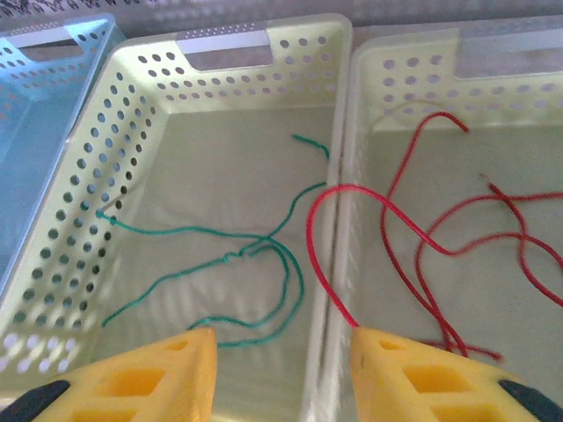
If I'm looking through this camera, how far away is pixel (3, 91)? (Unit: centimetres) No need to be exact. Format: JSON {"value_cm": 41}
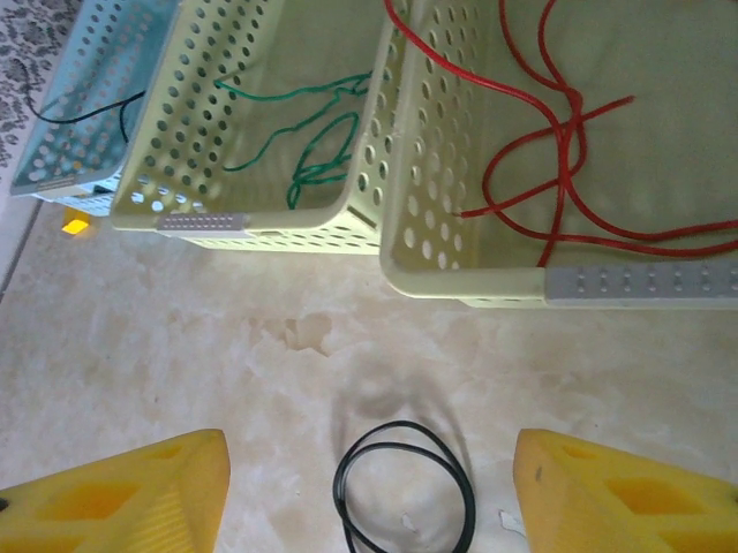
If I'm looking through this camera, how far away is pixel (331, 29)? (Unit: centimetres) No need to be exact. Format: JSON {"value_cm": 38}
